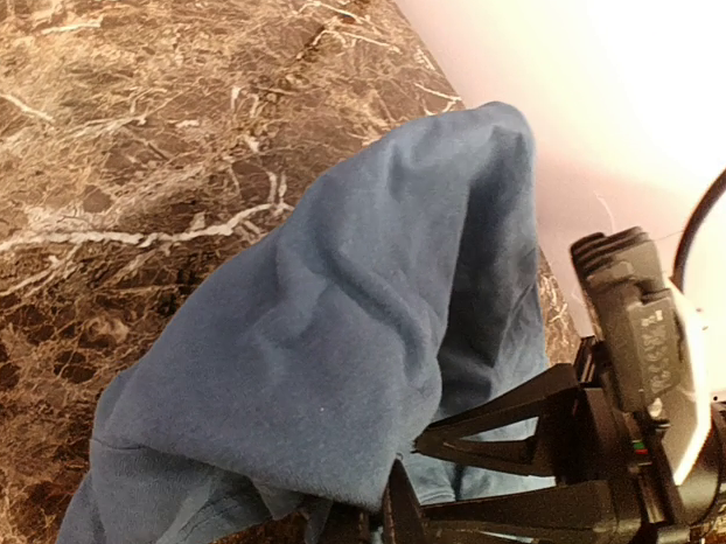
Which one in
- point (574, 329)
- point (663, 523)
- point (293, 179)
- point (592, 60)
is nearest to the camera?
point (663, 523)

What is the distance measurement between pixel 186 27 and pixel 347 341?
0.274m

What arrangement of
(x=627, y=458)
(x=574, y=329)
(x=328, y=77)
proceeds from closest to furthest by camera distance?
(x=627, y=458)
(x=328, y=77)
(x=574, y=329)

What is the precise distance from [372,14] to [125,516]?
0.556 meters

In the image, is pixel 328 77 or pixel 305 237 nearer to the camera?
pixel 305 237

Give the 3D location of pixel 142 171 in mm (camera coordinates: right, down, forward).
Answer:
(-122, -56, 194)

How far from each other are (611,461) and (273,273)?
13.7cm

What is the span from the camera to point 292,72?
12.02 inches

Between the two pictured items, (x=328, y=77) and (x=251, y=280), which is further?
(x=328, y=77)

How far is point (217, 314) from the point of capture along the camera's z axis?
0.116 metres

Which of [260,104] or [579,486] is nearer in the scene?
[579,486]

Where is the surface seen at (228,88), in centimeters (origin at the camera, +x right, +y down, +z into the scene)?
(-9.5, -13.0, 25.3)

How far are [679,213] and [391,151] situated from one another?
0.540 m

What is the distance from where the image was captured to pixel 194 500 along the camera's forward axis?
11.4 centimetres

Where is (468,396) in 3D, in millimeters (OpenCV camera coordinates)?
(62, 73, 221)

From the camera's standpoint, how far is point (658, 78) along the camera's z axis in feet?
1.319

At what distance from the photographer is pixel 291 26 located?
327 mm

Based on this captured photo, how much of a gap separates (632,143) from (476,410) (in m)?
0.503

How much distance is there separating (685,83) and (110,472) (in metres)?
0.676

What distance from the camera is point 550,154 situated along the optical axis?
1.776ft

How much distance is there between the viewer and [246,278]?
0.412ft

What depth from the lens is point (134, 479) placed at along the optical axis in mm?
106

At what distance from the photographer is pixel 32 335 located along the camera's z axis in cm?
13.3
